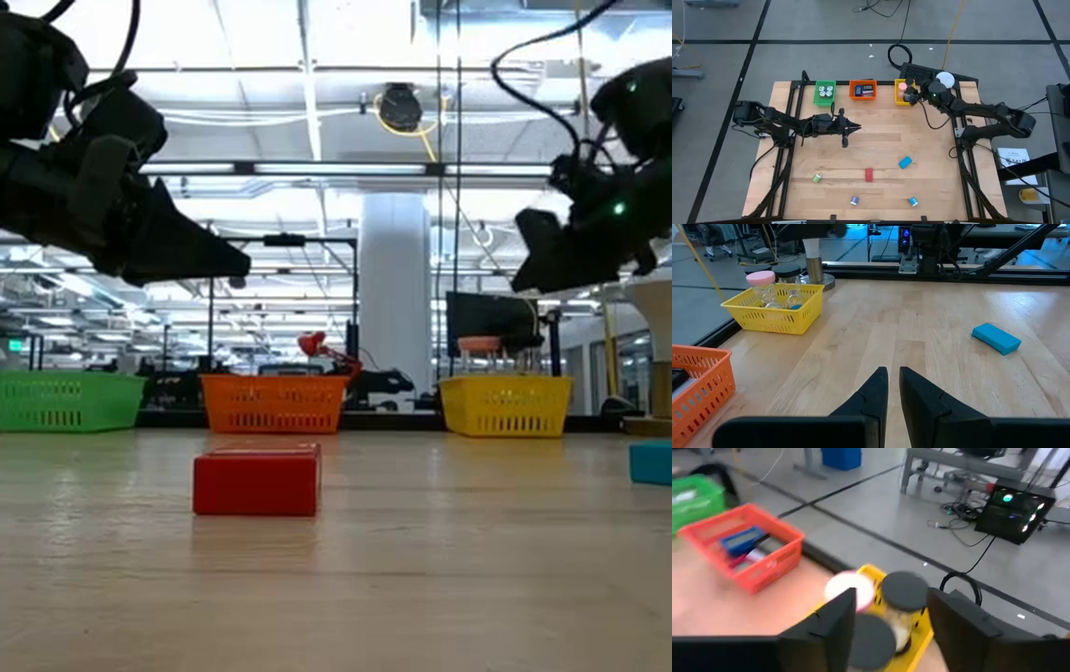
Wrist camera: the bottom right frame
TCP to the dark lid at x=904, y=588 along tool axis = 7.1 cm
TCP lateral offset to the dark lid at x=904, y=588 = 1.8 cm to the right
